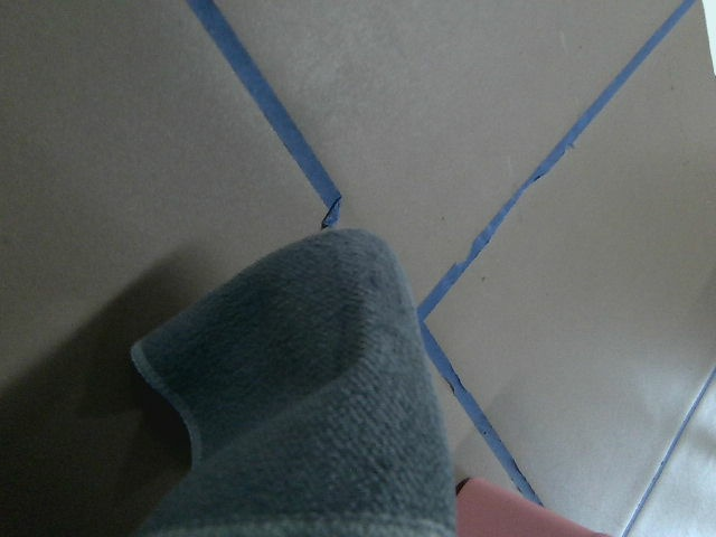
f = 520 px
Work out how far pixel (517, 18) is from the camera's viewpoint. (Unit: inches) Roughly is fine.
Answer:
12
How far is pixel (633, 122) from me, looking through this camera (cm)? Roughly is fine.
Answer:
41
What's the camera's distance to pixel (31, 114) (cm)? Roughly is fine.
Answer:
18
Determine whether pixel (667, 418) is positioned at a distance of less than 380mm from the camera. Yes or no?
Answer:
No.
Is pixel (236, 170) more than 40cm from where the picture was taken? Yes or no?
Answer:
No.
